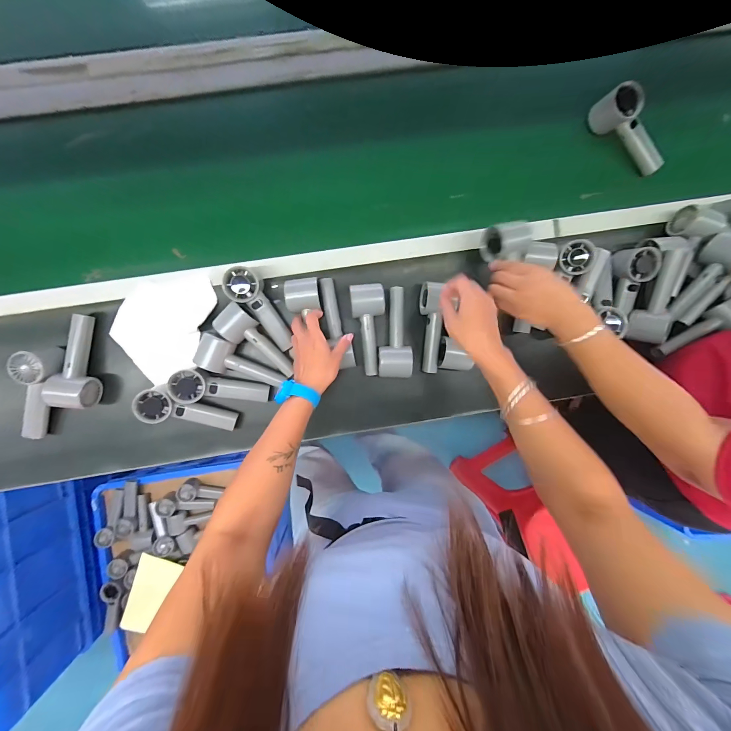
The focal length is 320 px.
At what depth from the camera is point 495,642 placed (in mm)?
166

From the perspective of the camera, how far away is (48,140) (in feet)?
2.208

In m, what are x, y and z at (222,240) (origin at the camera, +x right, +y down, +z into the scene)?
(-0.430, -0.374, 0.963)

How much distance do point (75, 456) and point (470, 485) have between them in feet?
3.610

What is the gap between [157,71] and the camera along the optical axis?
565 millimetres

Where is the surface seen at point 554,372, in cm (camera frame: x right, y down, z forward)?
(35.8, 1.3, 60.8)

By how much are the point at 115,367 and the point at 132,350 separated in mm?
44

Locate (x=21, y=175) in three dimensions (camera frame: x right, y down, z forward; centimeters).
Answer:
(-78.6, -43.5, 73.3)

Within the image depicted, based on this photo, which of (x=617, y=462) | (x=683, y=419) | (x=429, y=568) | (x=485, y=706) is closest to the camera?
(x=485, y=706)

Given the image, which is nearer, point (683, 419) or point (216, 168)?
point (683, 419)

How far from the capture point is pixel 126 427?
0.589m

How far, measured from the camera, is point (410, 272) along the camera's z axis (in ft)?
1.974

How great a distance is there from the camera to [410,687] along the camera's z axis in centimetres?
17.9

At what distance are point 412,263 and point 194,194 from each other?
2.131 feet

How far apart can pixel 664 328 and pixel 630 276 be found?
10.3cm

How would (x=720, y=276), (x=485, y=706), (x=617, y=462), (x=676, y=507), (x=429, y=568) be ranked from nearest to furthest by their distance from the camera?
(x=485, y=706), (x=429, y=568), (x=720, y=276), (x=676, y=507), (x=617, y=462)

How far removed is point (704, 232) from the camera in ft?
1.793

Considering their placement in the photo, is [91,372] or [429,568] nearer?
[429,568]

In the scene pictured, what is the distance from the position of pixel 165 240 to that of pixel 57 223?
241 millimetres

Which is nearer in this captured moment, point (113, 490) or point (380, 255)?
point (380, 255)

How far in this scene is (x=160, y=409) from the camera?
54.2 centimetres

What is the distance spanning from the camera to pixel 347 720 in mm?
164

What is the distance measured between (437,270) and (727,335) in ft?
1.529
